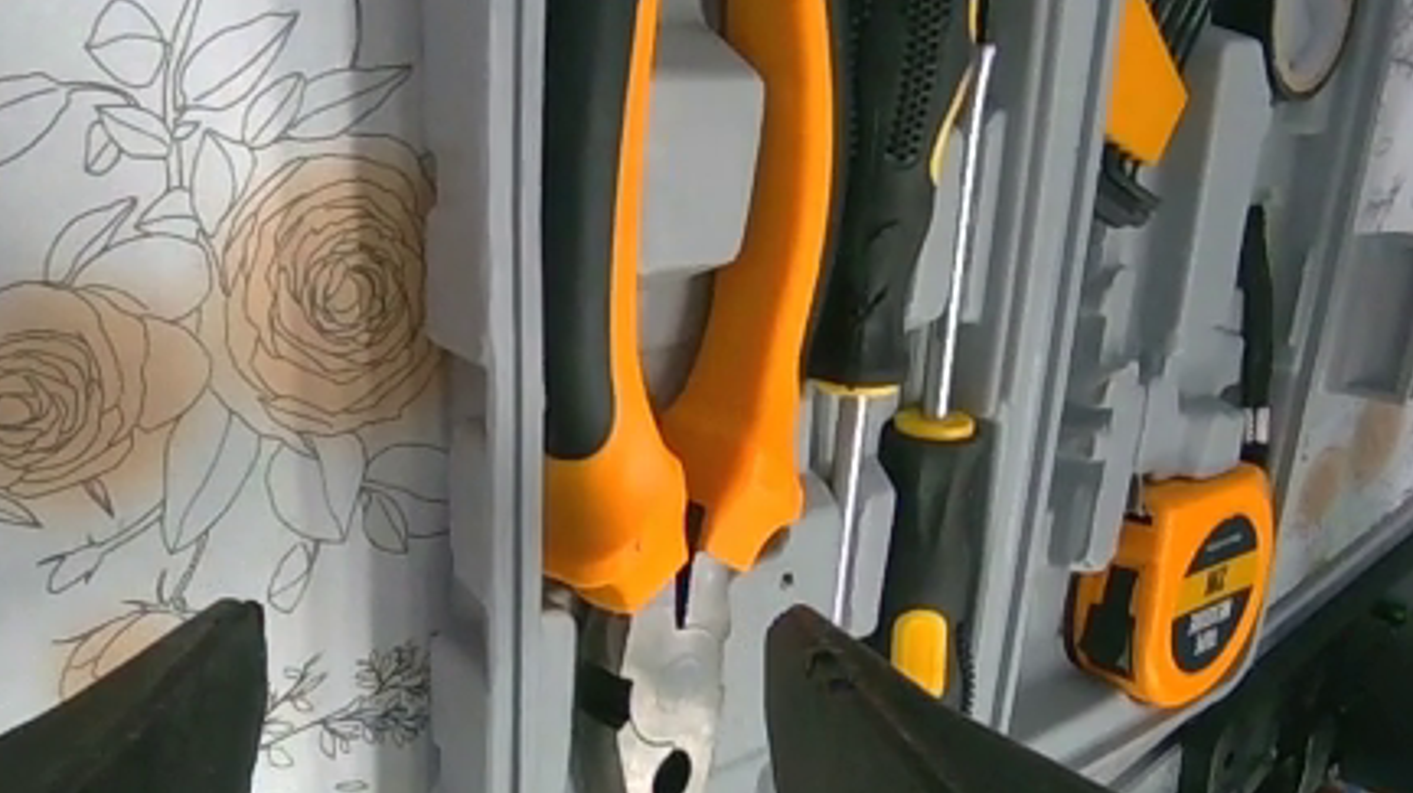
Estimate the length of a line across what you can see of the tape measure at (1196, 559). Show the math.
Actual size ≈ 6.2 cm
Edges: (1116, 680), (1258, 468)
Size in the image = √((1258 - 1116)² + (680 - 468)²) = 255 px
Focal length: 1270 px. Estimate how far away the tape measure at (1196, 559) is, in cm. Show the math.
Depth = focal length · actual size / size in the image = 1270 · 6.2 / 255 = 30.9 cm
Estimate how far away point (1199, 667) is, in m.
0.309
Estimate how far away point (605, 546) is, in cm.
17.6
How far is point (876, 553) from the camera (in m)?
0.226
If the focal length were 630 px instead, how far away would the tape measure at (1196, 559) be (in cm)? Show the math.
Depth = focal length · actual size / size in the image = 630 · 6.2 / 255 = 15.3 cm
